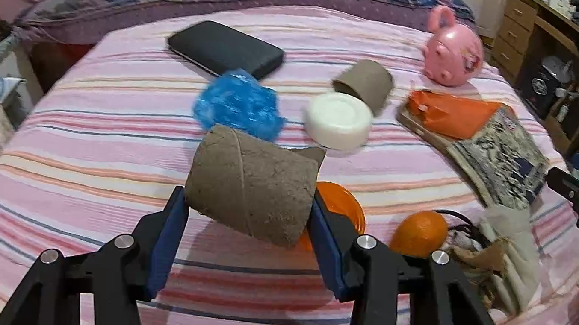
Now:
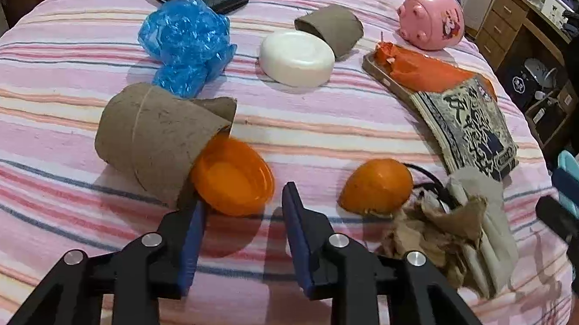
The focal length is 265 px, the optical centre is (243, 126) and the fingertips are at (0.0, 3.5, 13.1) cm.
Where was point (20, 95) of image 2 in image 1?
[74, 167]
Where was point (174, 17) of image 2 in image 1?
[227, 95]
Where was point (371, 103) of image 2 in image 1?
[409, 155]
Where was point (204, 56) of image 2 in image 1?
[260, 133]
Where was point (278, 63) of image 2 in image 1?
[324, 130]
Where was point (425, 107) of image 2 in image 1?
[460, 154]
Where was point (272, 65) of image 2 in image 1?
[318, 132]
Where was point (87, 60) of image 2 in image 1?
[139, 132]
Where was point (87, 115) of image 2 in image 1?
[151, 191]
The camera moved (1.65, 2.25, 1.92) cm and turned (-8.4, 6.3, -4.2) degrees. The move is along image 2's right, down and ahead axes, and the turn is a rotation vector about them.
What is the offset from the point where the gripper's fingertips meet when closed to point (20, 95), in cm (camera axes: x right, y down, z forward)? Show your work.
In image 1: (74, 167)
Lens distortion: too large to triangulate
Depth by eye ≈ 15.8 cm
Right of the camera ≈ -18.3 cm
Down from the camera ≈ -2.5 cm
From the fingertips = (right, down, depth) − fingertips = (-18.3, -2.5, 15.8) − (0.0, 3.5, 13.1) = (-18.3, -6.0, 2.7) cm
Between the fingers? no
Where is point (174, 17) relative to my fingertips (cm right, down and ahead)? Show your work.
In image 1: (227, 95)
Lens distortion: too large to triangulate
Depth by eye ≈ 16.3 cm
Right of the camera ≈ -4.7 cm
Down from the camera ≈ -7.3 cm
From the fingertips = (right, down, depth) − fingertips = (-4.7, -7.3, 16.3) − (0.0, 3.5, 13.1) = (-4.7, -10.8, 3.2) cm
Between the fingers? no
